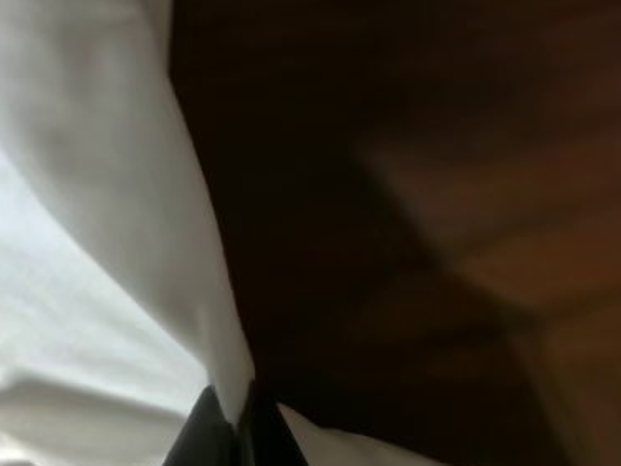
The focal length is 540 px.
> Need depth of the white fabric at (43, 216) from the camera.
0.131 m.
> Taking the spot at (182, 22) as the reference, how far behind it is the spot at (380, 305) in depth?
0.027 m.
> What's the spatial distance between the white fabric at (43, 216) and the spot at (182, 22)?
0.060 m.
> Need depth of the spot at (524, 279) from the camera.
0.139 m.
